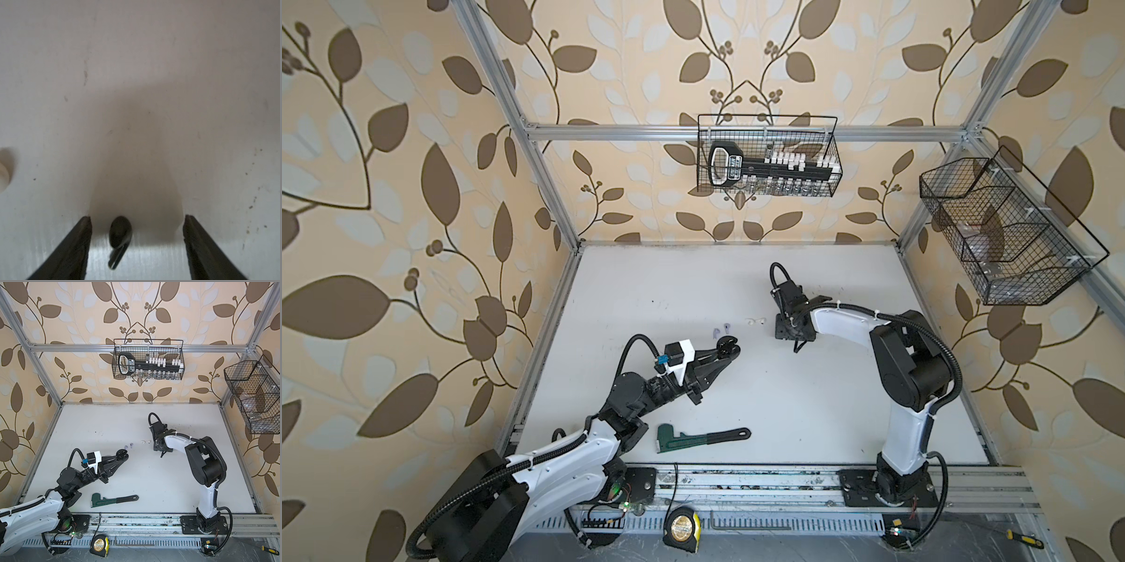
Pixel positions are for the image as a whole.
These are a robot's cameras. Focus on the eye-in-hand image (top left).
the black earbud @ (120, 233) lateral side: left
